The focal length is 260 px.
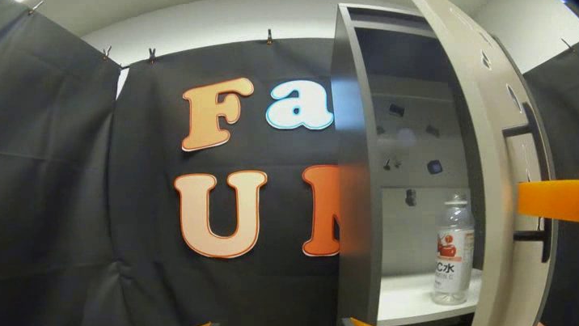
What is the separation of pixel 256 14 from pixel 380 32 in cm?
88.1

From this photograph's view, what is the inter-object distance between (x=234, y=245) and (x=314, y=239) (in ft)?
0.777

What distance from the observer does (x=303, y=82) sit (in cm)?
89.0

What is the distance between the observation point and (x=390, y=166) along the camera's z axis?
1.953ft

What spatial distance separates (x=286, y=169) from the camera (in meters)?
0.771

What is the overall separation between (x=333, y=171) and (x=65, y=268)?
877 millimetres

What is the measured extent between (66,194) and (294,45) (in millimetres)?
1020

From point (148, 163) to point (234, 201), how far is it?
378 millimetres

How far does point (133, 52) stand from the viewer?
103.9 cm

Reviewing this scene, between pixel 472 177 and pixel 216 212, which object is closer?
pixel 472 177

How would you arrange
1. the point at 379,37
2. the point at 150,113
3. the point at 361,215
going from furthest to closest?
1. the point at 150,113
2. the point at 379,37
3. the point at 361,215

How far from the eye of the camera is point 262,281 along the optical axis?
679 mm

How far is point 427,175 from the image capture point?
58.0 cm

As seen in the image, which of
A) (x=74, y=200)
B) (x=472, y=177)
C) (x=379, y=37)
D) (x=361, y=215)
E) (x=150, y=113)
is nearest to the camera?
(x=361, y=215)

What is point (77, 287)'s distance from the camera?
488 mm

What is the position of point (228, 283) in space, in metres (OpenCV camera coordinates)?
(-0.185, 0.408, 0.684)

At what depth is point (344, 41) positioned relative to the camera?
412mm

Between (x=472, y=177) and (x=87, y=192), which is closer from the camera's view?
(x=472, y=177)

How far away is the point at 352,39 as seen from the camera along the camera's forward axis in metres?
0.375

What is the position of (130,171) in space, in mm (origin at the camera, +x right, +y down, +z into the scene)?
(-573, 9, 813)

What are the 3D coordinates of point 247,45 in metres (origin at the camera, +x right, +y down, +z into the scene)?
(-0.164, -0.570, 0.981)

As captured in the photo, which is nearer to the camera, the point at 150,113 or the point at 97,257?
the point at 97,257

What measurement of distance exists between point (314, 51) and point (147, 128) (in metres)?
0.719
